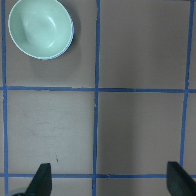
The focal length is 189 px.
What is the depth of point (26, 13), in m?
0.445
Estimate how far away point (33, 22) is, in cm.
46.9
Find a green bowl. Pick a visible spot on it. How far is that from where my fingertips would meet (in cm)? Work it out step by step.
Where the fingertips would meet: pixel (107, 166), depth: about 16.0 cm
Green bowl: pixel (40, 27), depth: about 47.9 cm
Forward = object depth - fingertip depth = 47.9 - 16.0 = 31.9 cm
Right of the fingertips: about -14.6 cm
Down from the fingertips: about -23.6 cm
Straight-line distance = sqrt(forward^2 + right^2 + down^2) = sqrt(31.9^2 + (-14.6)^2 + (-23.6)^2) = 42.3 cm
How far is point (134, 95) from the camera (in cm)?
50.7
